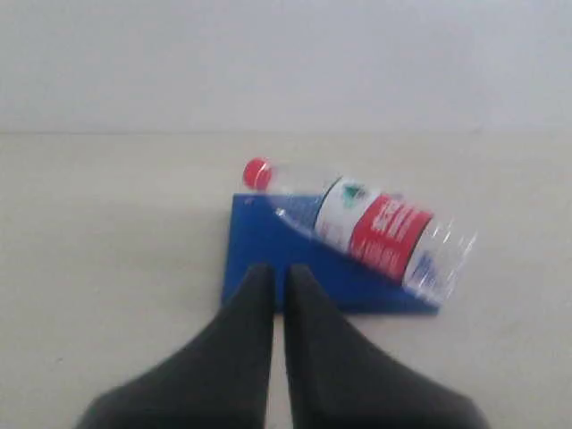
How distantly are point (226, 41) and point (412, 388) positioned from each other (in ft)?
1.891

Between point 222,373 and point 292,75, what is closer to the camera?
point 222,373

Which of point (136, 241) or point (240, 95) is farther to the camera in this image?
point (240, 95)

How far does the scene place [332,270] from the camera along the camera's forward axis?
0.391 meters

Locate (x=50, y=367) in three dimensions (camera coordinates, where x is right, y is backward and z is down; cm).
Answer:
(-17.0, -32.3, 12.6)

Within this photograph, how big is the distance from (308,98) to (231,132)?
0.126 meters

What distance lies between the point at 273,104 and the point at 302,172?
12.7 cm

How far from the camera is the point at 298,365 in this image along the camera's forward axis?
0.251 feet

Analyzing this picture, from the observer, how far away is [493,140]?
2.139ft

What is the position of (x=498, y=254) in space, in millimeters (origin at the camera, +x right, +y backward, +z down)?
(211, -438, 59)

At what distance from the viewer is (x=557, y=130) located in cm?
69.0

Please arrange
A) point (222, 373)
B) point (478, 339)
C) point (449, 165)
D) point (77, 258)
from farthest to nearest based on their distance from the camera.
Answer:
point (449, 165), point (77, 258), point (478, 339), point (222, 373)

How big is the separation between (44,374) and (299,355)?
0.315m

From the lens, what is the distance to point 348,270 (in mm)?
388

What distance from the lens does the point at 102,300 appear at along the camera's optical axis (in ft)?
1.244

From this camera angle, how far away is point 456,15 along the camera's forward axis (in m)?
0.584

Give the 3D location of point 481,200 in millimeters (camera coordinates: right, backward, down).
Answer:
(230, -518, 7)

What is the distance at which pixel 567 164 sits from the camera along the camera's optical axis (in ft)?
1.944

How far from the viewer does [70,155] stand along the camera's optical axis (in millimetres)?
602

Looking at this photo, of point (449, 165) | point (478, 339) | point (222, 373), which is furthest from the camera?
point (449, 165)

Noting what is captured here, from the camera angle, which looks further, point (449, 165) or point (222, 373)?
point (449, 165)

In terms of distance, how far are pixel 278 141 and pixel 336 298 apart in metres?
0.329

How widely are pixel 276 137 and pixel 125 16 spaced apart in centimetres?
25.4
